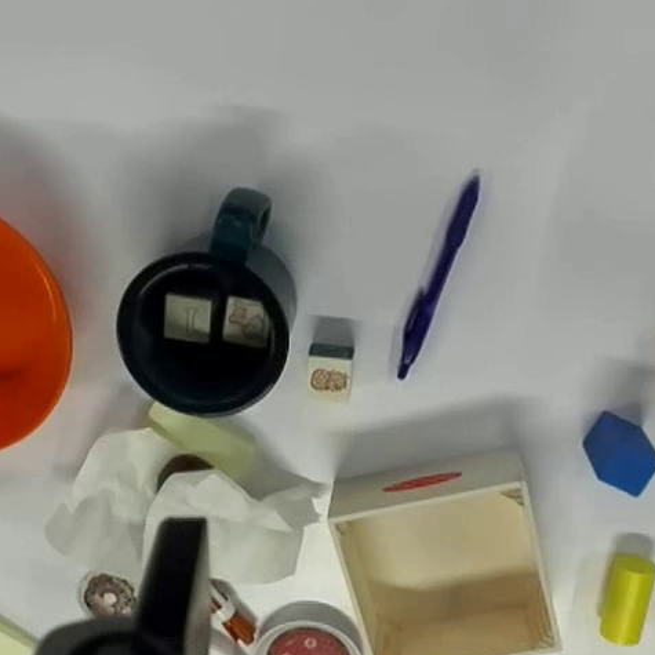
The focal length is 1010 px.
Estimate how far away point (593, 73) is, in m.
0.61
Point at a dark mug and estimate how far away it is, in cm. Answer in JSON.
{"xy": [206, 334], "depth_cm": 64.8}
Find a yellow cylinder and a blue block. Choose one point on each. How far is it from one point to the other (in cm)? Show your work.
Yellow cylinder: pixel (628, 599), depth ≈ 71.0 cm
Blue block: pixel (622, 452), depth ≈ 63.8 cm
Gap across the image ≈ 10.8 cm
Depth gap = 71.0 − 63.8 = 7.2 cm
Straight-line distance = √(gap across the image² + depth gap²) = √(10.8² + 7.2²) = 13.0 cm
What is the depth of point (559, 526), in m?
0.72
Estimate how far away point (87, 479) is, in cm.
73.5
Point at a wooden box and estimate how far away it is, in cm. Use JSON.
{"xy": [444, 567], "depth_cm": 74.5}
